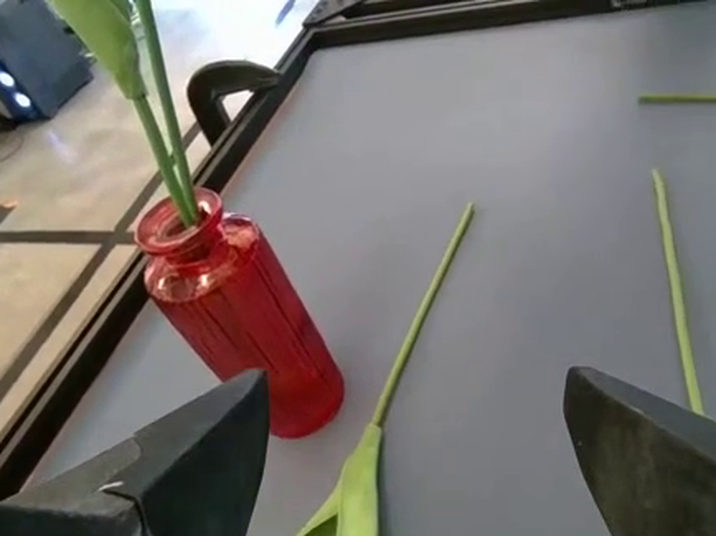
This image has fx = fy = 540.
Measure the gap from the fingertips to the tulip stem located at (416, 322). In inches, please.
7.8
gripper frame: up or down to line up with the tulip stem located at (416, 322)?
down
